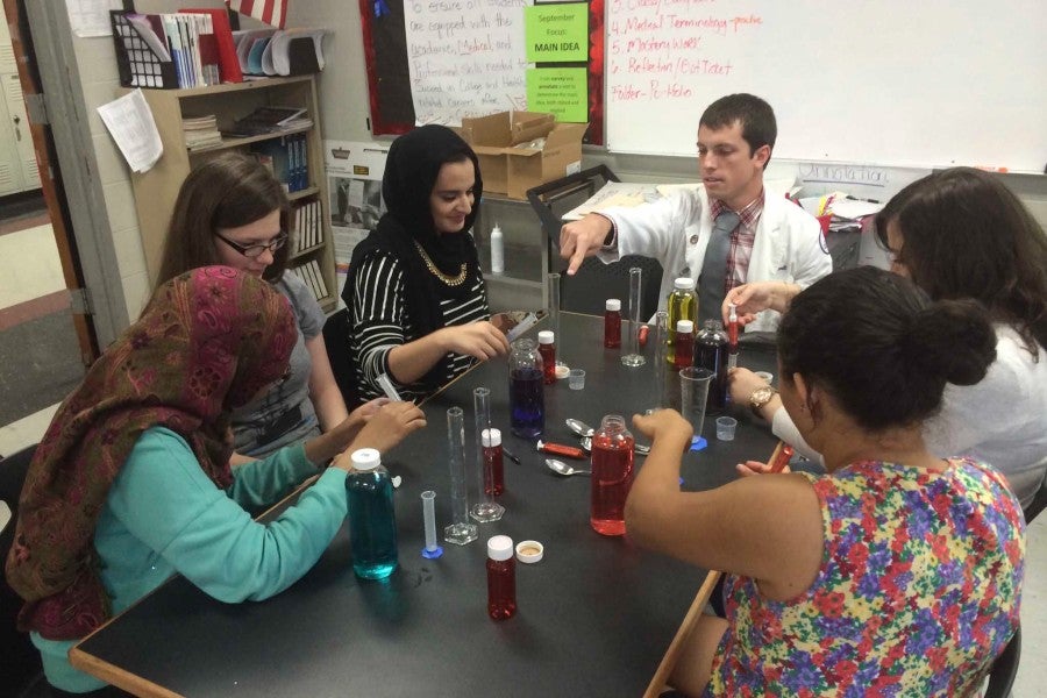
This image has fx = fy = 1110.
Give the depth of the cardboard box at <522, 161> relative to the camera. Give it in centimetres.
The depth is 331.7 cm.
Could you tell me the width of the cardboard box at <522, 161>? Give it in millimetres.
Something like 352 mm.
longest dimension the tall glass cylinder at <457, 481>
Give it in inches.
About 7.8 in, I think.
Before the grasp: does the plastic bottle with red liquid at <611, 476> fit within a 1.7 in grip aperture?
No
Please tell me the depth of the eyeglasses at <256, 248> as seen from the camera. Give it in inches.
That's 79.7 in.
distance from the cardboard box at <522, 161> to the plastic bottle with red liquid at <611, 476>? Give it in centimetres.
Around 187.8 cm, point to point.
